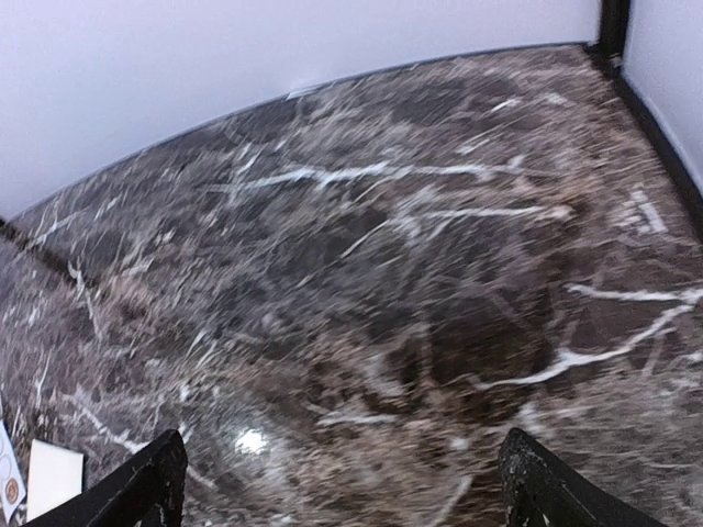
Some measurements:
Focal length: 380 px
From where the camera sits, does point <205, 299> lie nearer than point <334, 460>? -> no
Let me know whether point <508, 243> is farther from the camera than 51 cm. -> no
I'd like the distance from the camera to point <377, 216>. [cm] -> about 27.8 cm
I'd like to know which is nearer the camera: point <500, 299> or point <593, 87>. -> point <500, 299>
What is the depth value of point <478, 400> (cm)? -> about 19.5 cm
